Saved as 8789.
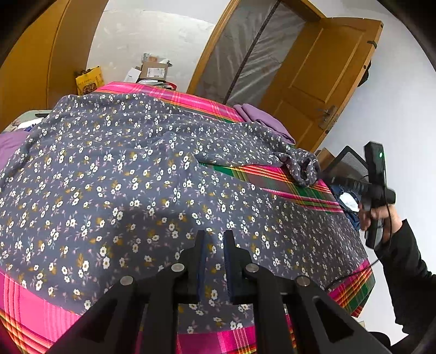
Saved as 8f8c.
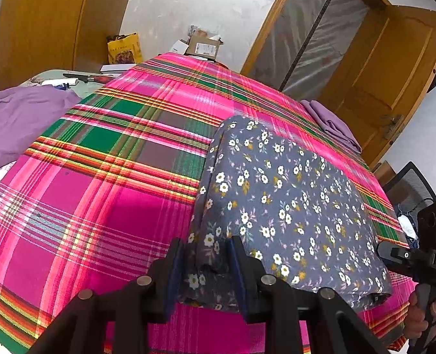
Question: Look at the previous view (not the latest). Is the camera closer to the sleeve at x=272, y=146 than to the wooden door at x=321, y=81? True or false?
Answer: true

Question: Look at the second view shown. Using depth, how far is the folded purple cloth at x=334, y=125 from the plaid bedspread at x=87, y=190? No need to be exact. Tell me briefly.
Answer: My estimate is 27 inches.

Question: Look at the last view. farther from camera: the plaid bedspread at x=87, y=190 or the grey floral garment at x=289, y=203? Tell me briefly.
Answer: The grey floral garment, by depth.

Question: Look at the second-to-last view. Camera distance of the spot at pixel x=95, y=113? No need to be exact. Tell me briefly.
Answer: It's roughly 10 inches from the lens.

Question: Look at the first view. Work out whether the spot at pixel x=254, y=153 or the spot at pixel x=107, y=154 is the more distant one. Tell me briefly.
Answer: The spot at pixel x=254, y=153 is further.

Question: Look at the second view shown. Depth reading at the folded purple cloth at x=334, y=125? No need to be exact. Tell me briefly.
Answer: Its depth is about 22 inches.

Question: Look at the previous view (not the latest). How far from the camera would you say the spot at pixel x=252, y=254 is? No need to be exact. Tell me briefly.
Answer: 7 inches or so.

